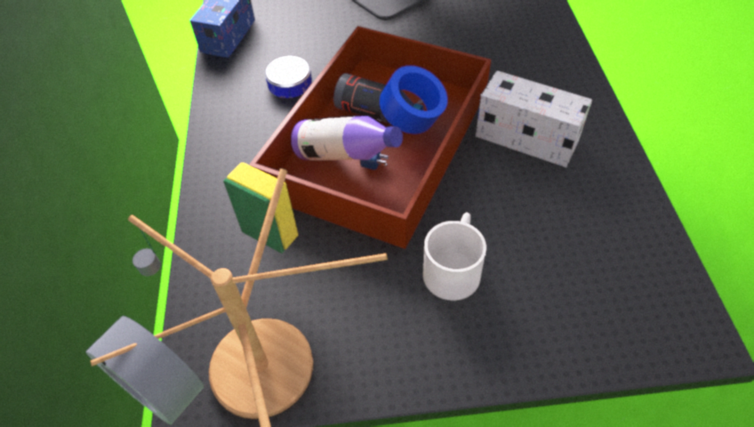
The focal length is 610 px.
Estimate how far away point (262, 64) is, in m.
1.19
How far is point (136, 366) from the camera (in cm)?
59.0
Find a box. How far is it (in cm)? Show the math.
Pixel: (532, 117)
Endpoints: (481, 100), (580, 133)
Apparent size = √((580 − 481)² + (133 − 100)²) = 104 px
Real size ≈ 16.3 cm
Distance = focal length × real size ÷ apparent size = 610 × 16.3 ÷ 104 = 95.6 cm
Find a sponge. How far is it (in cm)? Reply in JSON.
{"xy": [255, 205], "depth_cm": 75.2}
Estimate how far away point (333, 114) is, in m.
1.09
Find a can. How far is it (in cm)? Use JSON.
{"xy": [288, 76], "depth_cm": 111.0}
